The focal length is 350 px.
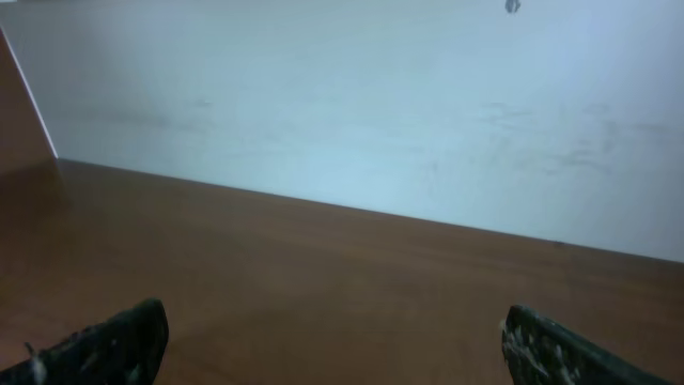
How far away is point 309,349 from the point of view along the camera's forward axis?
1.207 feet

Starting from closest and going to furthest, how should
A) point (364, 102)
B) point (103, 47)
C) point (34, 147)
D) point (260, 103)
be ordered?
point (364, 102)
point (260, 103)
point (103, 47)
point (34, 147)

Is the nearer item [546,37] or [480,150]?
[546,37]

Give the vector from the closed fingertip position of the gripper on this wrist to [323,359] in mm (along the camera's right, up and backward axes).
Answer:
(-16, -139, -262)

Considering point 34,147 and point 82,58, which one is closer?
point 82,58

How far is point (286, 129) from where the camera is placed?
2.071ft

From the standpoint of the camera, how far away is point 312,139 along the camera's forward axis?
0.622 metres

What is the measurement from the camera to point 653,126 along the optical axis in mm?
443

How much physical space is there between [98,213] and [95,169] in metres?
0.258

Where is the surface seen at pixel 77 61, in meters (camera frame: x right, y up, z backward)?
(-0.564, 0.280, -0.740)

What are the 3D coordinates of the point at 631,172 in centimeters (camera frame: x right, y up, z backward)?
(40.2, 2.6, -47.3)

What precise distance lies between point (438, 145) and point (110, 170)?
75.4 cm

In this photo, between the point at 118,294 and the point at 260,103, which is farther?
the point at 260,103

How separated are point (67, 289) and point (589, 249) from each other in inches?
29.29

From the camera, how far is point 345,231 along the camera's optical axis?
1.896ft

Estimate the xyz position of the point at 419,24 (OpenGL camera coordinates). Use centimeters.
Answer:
(11.3, 23.5, -48.4)

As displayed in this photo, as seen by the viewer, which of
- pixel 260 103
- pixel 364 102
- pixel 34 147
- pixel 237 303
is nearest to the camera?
pixel 237 303

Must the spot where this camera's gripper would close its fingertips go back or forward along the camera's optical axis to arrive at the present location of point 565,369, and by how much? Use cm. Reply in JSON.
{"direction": "back", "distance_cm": 2.5}

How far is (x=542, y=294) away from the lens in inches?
17.31

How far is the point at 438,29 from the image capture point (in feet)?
1.571

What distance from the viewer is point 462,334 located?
0.384 metres

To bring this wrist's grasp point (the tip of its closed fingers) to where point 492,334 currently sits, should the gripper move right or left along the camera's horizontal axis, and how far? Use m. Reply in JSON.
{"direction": "right", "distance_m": 0.171}

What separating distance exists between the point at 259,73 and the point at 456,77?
0.329m

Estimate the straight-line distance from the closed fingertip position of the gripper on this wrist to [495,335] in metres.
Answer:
0.359

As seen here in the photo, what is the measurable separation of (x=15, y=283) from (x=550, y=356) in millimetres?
625

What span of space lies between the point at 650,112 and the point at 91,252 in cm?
80.4

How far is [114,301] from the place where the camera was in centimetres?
43.3
